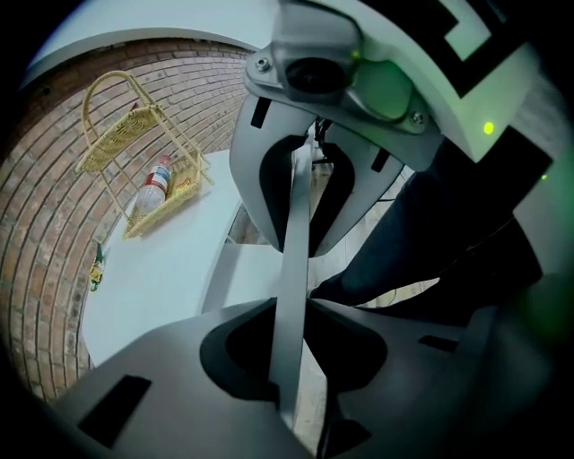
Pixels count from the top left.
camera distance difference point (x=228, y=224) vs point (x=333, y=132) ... 157 mm
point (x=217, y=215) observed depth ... 242 mm
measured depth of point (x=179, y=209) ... 267 mm
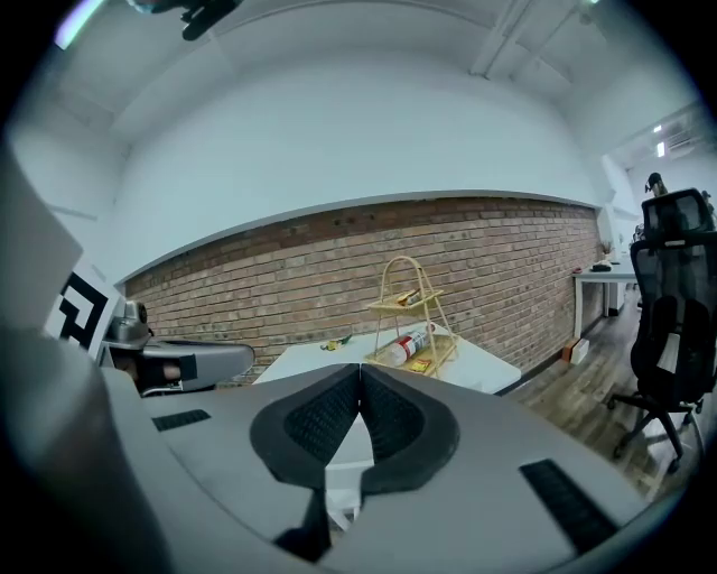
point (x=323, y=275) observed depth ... 874 mm
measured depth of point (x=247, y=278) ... 864 mm
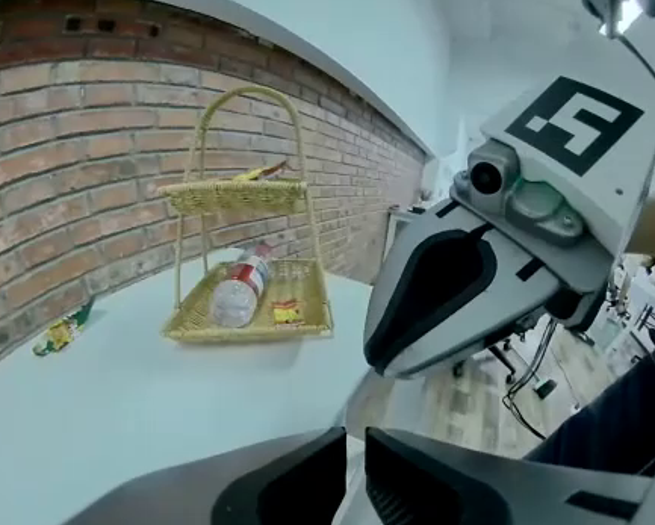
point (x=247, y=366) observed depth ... 277 mm
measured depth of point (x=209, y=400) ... 225 mm
